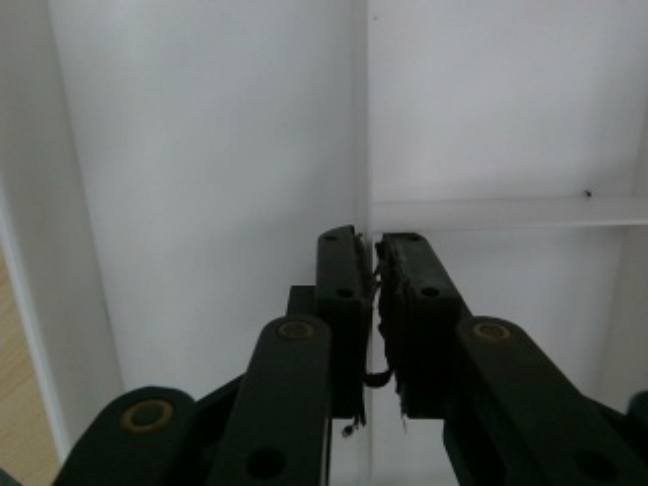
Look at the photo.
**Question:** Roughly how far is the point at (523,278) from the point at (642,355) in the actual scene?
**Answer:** 3.7 cm.

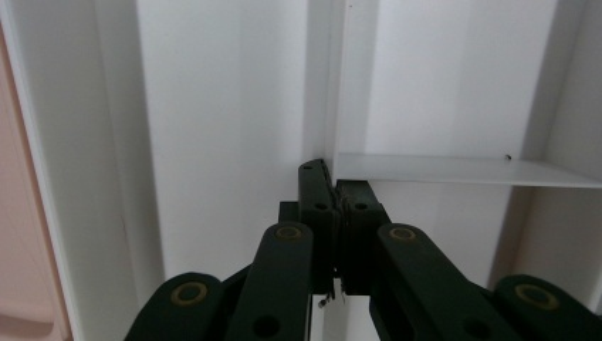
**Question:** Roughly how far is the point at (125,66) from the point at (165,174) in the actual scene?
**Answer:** 5.6 cm.

